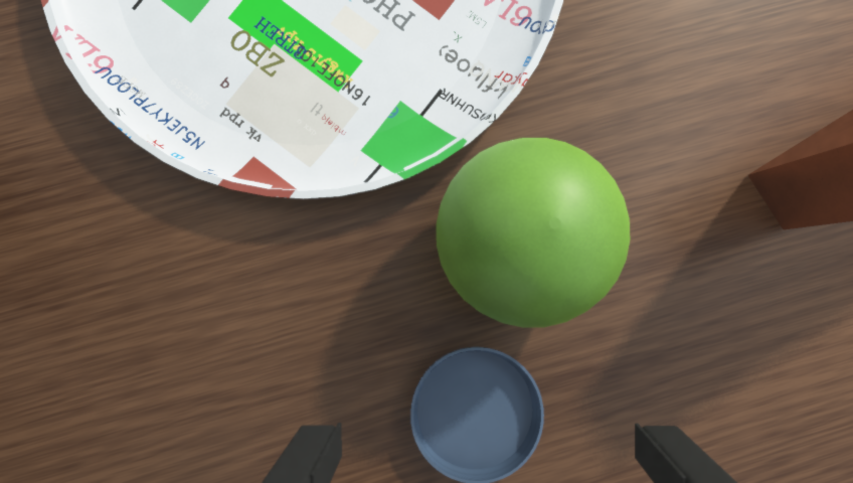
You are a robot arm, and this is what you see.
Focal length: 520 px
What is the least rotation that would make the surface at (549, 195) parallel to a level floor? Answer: 12°
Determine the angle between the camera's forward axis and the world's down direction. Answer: 4°
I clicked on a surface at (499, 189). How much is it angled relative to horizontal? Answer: 37°
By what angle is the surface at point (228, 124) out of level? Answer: 2°
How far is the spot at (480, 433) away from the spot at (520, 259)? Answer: 92 millimeters
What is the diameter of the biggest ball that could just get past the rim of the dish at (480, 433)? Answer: 50 millimeters
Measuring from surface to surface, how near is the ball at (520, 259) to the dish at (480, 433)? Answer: 18 millimeters
